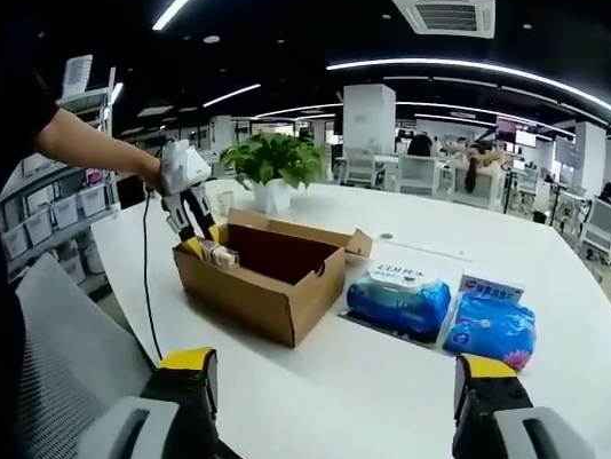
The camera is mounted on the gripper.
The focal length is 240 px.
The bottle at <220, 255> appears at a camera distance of 37.8cm.
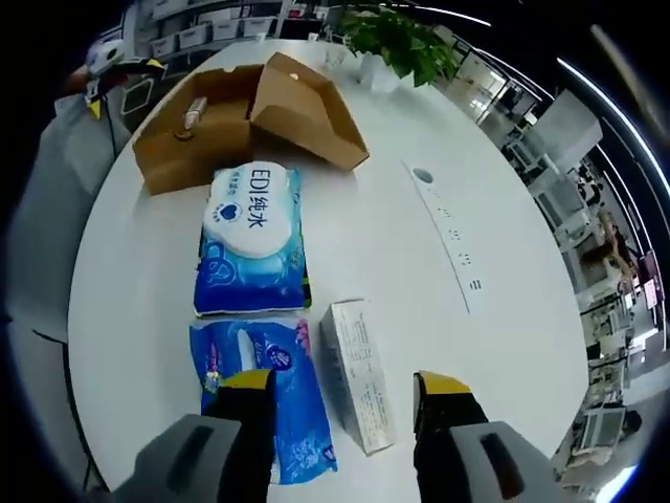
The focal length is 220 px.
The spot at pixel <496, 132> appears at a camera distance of 319.6cm.
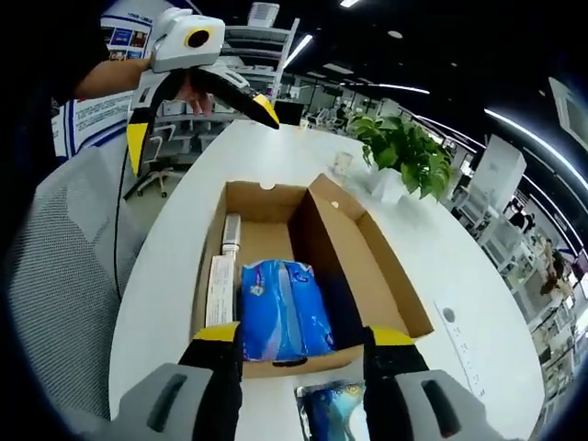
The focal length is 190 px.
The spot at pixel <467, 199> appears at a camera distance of 226.0cm.
